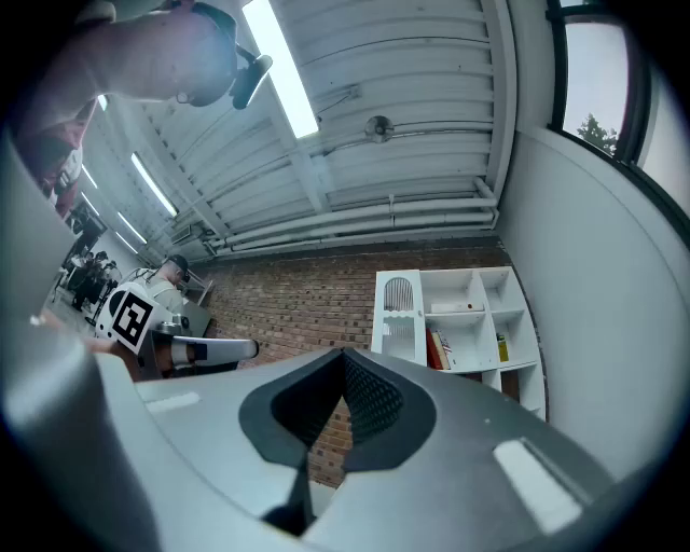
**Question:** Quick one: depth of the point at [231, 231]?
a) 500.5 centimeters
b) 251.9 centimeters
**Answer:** b

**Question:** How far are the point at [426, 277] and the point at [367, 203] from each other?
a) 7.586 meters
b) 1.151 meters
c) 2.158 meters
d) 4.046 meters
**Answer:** b

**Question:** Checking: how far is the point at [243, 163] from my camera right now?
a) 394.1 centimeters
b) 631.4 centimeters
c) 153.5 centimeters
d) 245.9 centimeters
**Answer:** c

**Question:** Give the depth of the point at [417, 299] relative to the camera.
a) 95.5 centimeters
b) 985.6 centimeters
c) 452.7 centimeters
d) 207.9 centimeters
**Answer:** a

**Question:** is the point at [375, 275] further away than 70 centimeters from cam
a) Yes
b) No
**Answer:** a

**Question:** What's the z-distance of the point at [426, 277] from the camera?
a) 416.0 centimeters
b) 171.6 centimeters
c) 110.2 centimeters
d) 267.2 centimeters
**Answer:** c

